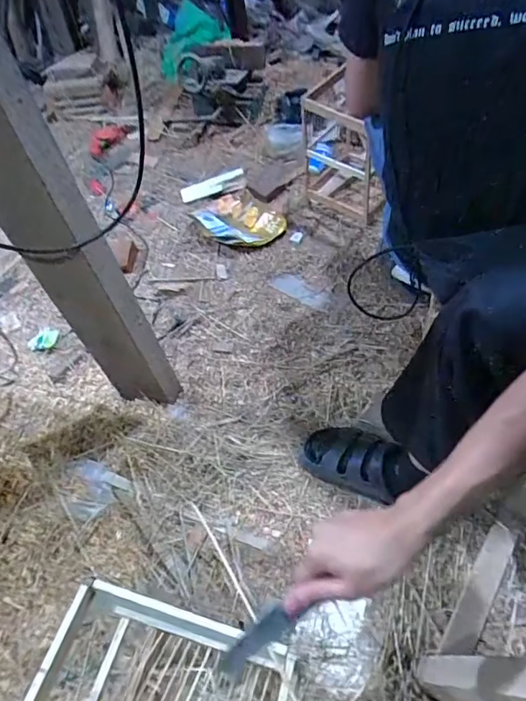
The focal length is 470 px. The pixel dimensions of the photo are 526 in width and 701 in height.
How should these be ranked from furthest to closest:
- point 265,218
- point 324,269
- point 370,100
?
point 265,218
point 324,269
point 370,100

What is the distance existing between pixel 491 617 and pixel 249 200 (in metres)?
1.248

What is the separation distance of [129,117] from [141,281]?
98.6cm

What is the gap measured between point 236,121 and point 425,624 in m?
1.566

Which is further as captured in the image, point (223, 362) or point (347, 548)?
point (223, 362)

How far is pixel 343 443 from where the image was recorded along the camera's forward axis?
34.31 inches

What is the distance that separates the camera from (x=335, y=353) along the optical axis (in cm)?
108.4

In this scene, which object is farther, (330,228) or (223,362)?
(330,228)

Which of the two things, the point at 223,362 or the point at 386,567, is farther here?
the point at 223,362

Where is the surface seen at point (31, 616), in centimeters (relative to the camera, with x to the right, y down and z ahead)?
(-37.8, 43.5, 76.1)

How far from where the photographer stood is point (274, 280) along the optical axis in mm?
1262

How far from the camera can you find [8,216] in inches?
24.84

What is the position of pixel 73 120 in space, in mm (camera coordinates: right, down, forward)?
(-808, -982, 1985)

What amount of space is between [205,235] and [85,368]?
54.8 cm

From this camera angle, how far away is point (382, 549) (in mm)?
416

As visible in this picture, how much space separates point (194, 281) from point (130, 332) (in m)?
0.517

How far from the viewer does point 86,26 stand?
229.0 centimetres

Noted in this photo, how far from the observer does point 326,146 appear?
1.506 metres

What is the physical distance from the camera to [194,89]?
1.591 m

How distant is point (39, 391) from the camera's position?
107.9 centimetres

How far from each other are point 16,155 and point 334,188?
1021 millimetres

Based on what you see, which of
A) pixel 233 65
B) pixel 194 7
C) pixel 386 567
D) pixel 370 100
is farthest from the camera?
pixel 194 7

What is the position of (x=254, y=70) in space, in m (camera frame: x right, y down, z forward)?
(-0.029, -0.975, 1.617)
